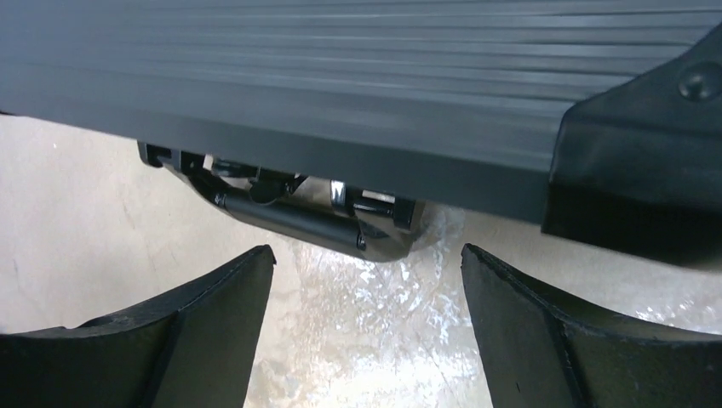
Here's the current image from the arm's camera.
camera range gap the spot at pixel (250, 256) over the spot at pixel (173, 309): 4.4 cm
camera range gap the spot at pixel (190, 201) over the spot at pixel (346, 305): 5.0 cm
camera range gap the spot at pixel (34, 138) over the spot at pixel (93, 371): 30.1 cm
